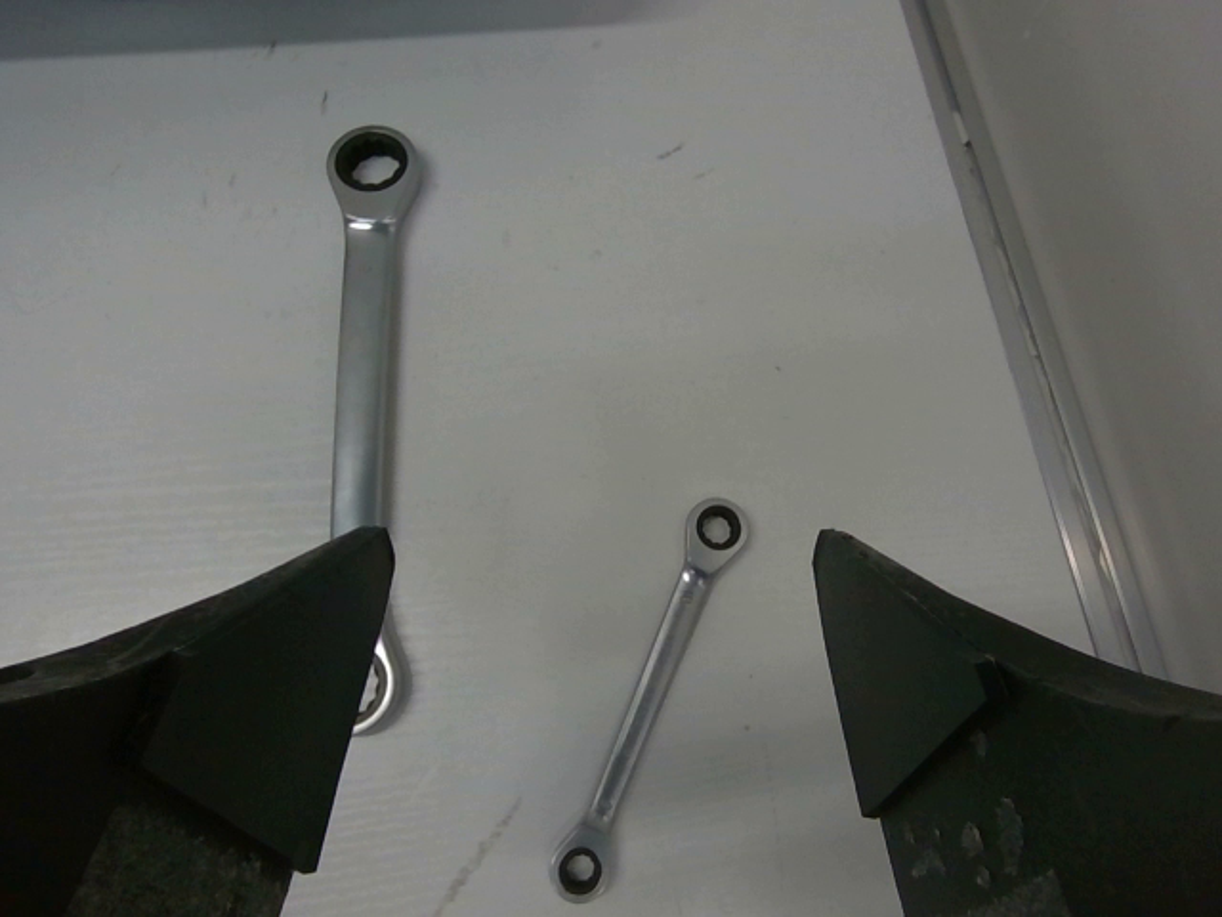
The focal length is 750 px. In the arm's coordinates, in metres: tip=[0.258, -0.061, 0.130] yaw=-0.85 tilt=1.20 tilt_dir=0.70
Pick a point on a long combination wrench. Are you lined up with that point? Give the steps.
Long combination wrench: pixel (359, 363)
Where the gripper would land if lowered straight down: (595, 617)
Error right in the image ≈ -0.089 m
Error up in the image ≈ 0.091 m
Image right, in the arm's axes = (cos(yaw), sin(yaw)) = (cos(-0.85), sin(-0.85)) = (0.660, -0.751)
Image up, in the arm's axes = (-sin(yaw), cos(yaw)) = (0.751, 0.660)
Move = error right * image right + error up * image up = -0.089 * (0.660, -0.751) + 0.091 * (0.751, 0.660) = (0.010, 0.127) m
Goal = tip + move = (0.258, -0.061) + (0.010, 0.127) = (0.268, 0.066) m
Distance to move = sqrt(0.010^2 + 0.127^2) = 0.127 m
Lined up (within 0.02 m)? 0.127 >= 0.02, so no
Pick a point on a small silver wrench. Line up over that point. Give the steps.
Small silver wrench: pixel (646, 703)
Where the gripper would land if lowered straight down: (595, 617)
Error right in the image ≈ 0.017 m
Error up in the image ≈ -0.029 m
Image right, in the arm's axes = (cos(yaw), sin(yaw)) = (cos(-0.85), sin(-0.85)) = (0.660, -0.751)
Image up, in the arm's axes = (-sin(yaw), cos(yaw)) = (0.751, 0.660)
Move = error right * image right + error up * image up = 0.017 * (0.660, -0.751) + (-0.029) * (0.751, 0.660) = (-0.011, -0.032) m
Goal = tip + move = (0.258, -0.061) + (-0.011, -0.032) = (0.247, -0.093) m
Distance to move = sqrt((-0.011)^2 + (-0.032)^2) = 0.034 m
Lined up before the move (within 0.02 m)? 0.034 >= 0.02, so no
